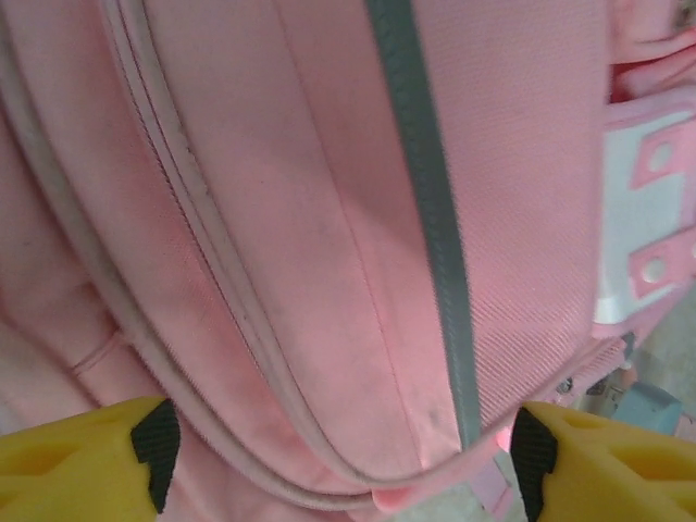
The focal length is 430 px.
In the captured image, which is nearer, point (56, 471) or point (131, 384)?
point (56, 471)

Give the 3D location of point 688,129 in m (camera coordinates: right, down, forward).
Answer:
(0.153, -0.059, 0.186)

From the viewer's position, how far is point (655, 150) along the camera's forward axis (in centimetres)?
18.3

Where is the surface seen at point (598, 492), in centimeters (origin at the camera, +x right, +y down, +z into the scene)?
(3.9, 3.5, 6.4)

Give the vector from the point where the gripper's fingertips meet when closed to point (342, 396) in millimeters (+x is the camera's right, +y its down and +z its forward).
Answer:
(0, 6, 37)

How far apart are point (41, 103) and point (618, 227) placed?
21.4 centimetres

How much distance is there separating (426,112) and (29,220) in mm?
99

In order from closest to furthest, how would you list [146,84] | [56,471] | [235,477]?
[56,471]
[146,84]
[235,477]

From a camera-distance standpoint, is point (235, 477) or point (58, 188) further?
point (235, 477)

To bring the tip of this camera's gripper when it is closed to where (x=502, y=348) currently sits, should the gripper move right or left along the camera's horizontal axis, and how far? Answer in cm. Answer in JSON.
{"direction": "right", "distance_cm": 6.3}

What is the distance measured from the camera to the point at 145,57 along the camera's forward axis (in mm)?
85

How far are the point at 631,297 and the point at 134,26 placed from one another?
0.231 metres

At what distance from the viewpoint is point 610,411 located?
0.323 m

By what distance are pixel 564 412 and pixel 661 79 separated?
159mm

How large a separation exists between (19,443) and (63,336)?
1.89 inches

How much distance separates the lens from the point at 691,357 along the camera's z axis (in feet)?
1.517

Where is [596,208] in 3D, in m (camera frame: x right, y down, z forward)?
(0.103, -0.023, 0.171)

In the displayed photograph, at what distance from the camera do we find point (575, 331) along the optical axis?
0.611 ft

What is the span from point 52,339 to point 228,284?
5.0 cm

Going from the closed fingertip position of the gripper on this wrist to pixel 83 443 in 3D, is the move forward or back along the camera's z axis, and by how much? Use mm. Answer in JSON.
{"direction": "back", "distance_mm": 23}

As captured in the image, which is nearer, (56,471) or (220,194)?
(56,471)

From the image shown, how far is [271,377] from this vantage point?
12.1 cm

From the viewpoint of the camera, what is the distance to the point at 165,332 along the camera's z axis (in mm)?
119

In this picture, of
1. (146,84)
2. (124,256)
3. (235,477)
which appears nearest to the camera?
(146,84)

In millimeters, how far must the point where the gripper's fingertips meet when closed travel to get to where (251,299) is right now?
38

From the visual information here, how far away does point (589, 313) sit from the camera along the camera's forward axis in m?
0.189

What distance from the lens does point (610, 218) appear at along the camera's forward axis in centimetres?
18.5
